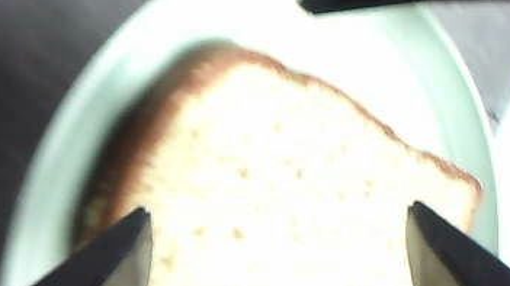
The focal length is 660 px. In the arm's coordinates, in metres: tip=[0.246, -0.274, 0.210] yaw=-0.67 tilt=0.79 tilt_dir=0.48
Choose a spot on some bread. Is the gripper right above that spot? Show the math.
Bread: at (284, 251)
Spot straight below the gripper: (204, 247)
Gap right in the picture ≈ 0.023 m
Gap up in the picture ≈ -0.001 m
Picture right, in the arm's axes = (cos(yaw), sin(yaw)) = (cos(-0.67), sin(-0.67)) = (0.784, -0.621)
Picture up, in the arm's axes = (-sin(yaw), cos(yaw)) = (0.621, 0.784)
Move = gap right × picture right + gap up × picture up = 0.023 × (0.784, -0.621) + (-0.001) × (0.621, 0.784) = (0.017, -0.015) m
Goal = tip + move = (0.246, -0.274) + (0.017, -0.015) = (0.263, -0.289) m
Distance to move = √(0.017² + (-0.015)²) = 0.023 m
Lined up (within 0.02 m)? 0.023 ≥ 0.02, so no
